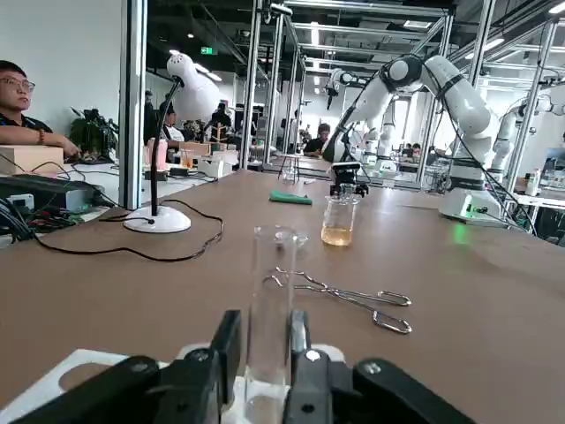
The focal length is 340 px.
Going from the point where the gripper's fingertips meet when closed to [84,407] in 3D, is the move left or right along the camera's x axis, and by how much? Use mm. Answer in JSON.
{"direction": "left", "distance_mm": 42}

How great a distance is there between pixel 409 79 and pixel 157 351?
4.263ft

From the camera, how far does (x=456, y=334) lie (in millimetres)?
430

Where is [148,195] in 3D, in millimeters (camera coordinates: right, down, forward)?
(-405, -64, 1023)

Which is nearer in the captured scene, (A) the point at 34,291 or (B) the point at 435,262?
(A) the point at 34,291

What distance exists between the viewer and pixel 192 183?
1.390 meters

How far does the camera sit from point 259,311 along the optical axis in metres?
0.140

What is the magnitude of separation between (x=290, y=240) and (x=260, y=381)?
6.2 centimetres

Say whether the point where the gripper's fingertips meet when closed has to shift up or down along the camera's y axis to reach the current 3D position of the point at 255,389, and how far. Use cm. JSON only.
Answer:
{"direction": "down", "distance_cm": 2.3}

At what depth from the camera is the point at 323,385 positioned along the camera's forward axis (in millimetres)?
91

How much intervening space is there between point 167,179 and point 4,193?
27.55 inches

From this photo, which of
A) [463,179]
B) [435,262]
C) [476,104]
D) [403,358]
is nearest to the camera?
[403,358]

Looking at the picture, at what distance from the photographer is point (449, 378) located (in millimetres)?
341

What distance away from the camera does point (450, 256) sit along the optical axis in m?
0.756

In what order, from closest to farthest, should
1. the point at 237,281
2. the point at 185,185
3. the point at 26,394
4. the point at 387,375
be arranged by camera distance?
the point at 387,375
the point at 26,394
the point at 237,281
the point at 185,185

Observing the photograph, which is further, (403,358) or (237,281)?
(237,281)

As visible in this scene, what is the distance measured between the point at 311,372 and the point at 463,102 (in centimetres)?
124.2

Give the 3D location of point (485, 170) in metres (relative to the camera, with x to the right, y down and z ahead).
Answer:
(0.711, -0.162, 1.198)

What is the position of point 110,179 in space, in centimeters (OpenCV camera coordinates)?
(-65.8, -14.1, 129.5)

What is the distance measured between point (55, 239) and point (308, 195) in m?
0.926

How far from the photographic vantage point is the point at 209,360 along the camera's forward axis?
0.352ft

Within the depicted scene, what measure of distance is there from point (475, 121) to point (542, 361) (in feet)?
3.041

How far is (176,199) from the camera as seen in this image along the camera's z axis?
3.385 ft

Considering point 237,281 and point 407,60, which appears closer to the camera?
point 237,281

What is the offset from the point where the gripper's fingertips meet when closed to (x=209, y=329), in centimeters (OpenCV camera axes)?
(-7.5, 7.5, 22.6)

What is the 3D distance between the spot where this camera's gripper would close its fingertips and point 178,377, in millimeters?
64

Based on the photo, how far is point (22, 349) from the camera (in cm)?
31.4
